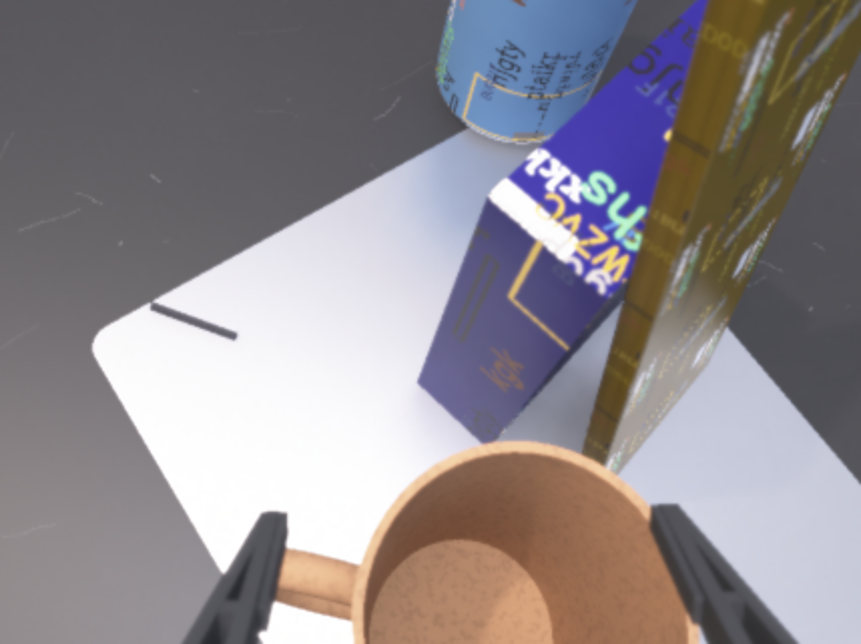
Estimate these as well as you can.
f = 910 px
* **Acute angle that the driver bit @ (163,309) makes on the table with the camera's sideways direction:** 19°
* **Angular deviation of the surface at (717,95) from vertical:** 0°
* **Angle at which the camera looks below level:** 68°
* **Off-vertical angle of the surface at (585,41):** 0°
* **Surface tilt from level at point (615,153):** 0°
